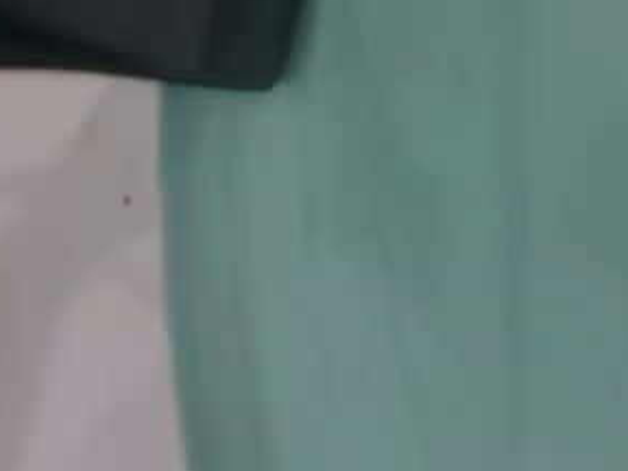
**Question:** The surface at <18, 256>: less than 100 cm from camera?
**Answer:** yes

**Question:** Which would the camera see as farther away: the surface at <136, 369> or the surface at <44, 105>?
**Answer:** the surface at <44, 105>

**Question:** Determine the distance from the surface at <136, 369> to the surface at <103, 363>. Measure in centimetres.
**Answer:** approx. 1.7 cm

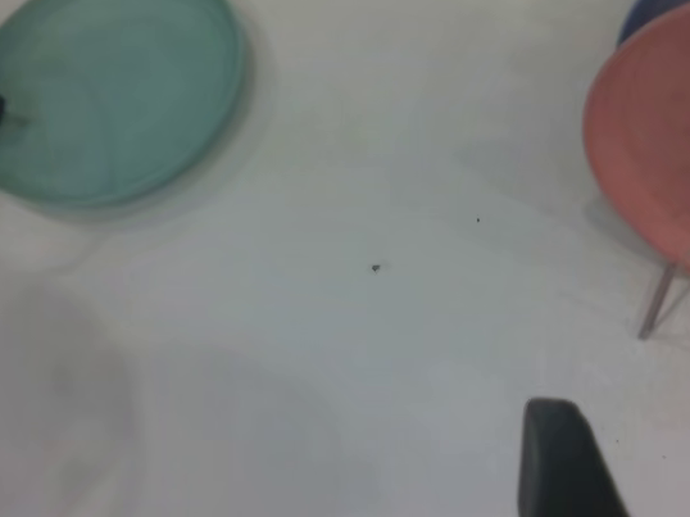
**Question:** The surface at <311, 377>: less than 100 cm from camera?
**Answer:** yes

**Question:** Which would the camera see as farther away: the surface at <40, 235> or the surface at <94, 450>?
**Answer:** the surface at <40, 235>

**Question:** Determine the distance from the surface at <269, 318> to the surface at <572, 230>. Measure in centimetres.
**Answer:** approx. 17.7 cm

